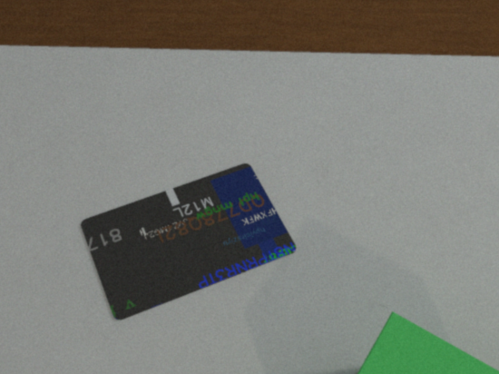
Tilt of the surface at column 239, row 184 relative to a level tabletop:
0°
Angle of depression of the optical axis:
55°
